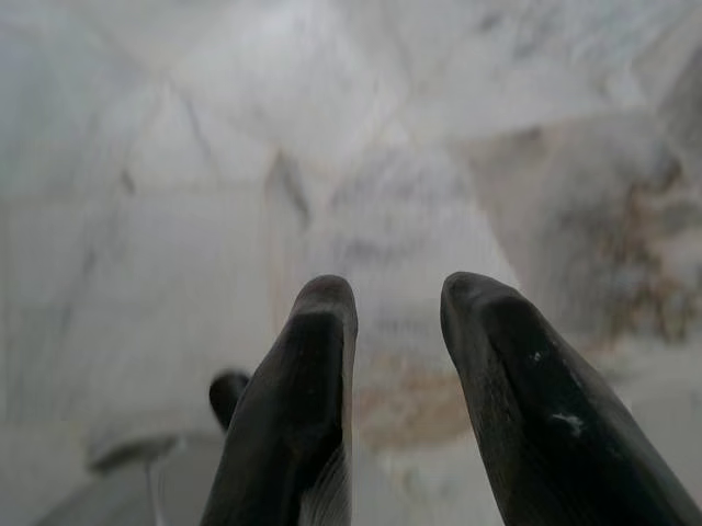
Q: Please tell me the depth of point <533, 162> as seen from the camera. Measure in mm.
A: ~702 mm
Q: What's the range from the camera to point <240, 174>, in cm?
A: ~68.0 cm
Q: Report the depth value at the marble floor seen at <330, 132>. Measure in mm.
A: ~693 mm
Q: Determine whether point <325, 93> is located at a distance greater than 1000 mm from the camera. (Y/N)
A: N
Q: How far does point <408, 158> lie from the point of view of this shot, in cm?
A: ~69.3 cm
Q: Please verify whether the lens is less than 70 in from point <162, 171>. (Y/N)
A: Y
